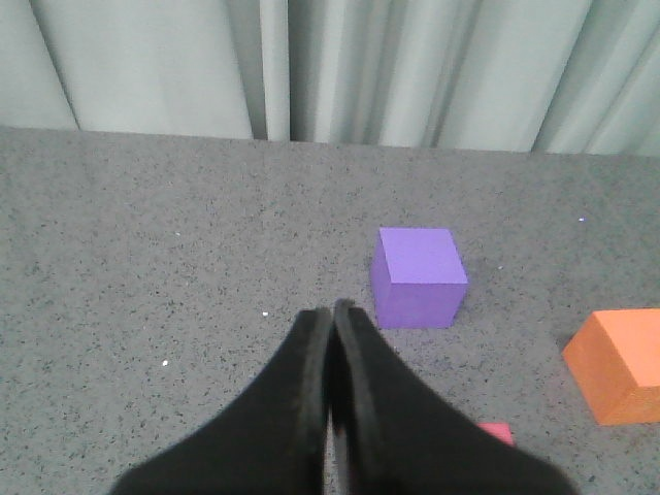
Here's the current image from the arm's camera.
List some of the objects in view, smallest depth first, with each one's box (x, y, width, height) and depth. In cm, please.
1. orange block: [563, 308, 97, 117], 35.8 cm
2. purple cube: [371, 228, 97, 100], 38.9 cm

